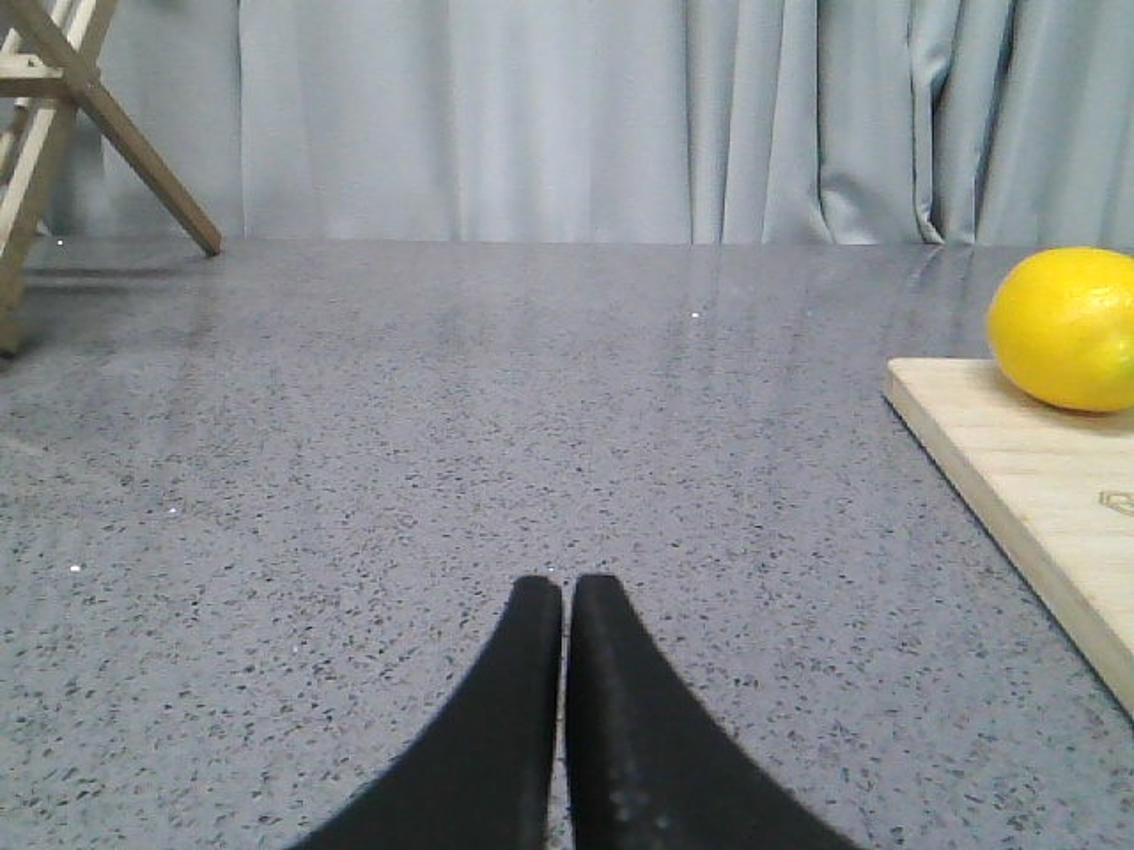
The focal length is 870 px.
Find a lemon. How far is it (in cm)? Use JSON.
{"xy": [1067, 330], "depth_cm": 34.2}
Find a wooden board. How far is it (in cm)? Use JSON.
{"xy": [1037, 487], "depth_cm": 30.3}
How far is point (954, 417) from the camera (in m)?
0.36
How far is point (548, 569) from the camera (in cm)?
28.9
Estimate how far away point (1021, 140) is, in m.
0.70
